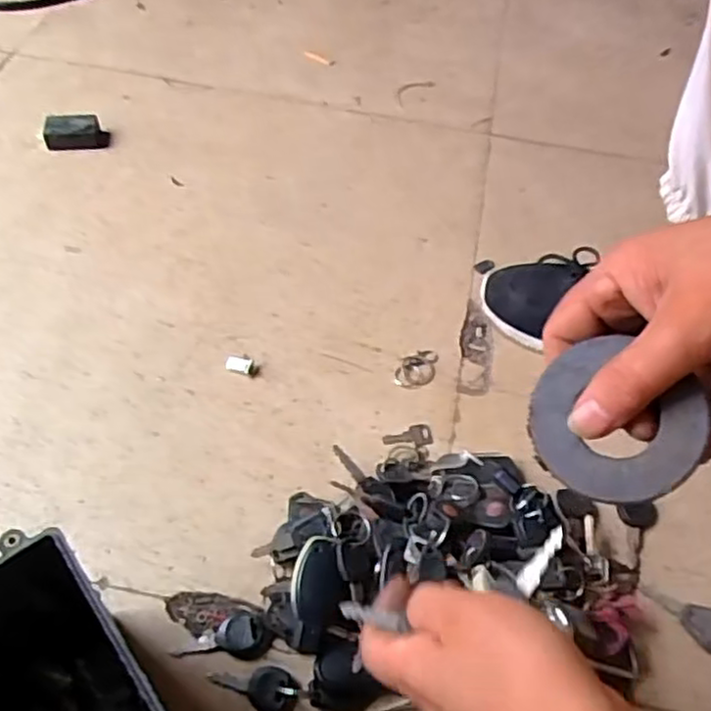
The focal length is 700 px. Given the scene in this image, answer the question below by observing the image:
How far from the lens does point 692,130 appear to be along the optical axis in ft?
1.58

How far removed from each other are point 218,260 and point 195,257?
0.02 metres

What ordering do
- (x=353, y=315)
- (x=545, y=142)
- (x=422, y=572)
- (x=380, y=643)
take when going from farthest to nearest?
(x=545, y=142), (x=353, y=315), (x=422, y=572), (x=380, y=643)

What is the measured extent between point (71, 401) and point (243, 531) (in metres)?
0.18

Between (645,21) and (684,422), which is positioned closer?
(684,422)

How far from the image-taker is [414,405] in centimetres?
59.6

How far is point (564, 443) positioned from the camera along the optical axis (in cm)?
28.1

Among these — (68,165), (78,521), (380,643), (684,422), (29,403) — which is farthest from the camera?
(68,165)

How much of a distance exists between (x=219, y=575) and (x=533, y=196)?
523mm

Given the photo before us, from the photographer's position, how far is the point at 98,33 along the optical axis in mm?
900

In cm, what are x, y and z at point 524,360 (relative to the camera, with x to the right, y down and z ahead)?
(15.2, 0.5, 62.8)

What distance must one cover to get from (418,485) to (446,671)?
0.26 m

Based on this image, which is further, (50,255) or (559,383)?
(50,255)

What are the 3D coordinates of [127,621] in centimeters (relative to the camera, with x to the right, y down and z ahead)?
(-15.6, 18.2, 47.9)

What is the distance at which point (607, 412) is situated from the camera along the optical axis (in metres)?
0.27

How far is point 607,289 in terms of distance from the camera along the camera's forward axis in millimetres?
284

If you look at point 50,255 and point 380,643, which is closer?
point 380,643

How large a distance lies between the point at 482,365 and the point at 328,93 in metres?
0.42

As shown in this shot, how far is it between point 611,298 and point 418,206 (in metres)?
0.48

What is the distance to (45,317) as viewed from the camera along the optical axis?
0.62 meters

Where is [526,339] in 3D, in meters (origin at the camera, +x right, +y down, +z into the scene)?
(0.155, -0.015, 0.634)

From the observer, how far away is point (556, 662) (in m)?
0.26

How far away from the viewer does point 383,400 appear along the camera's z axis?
59.7 cm
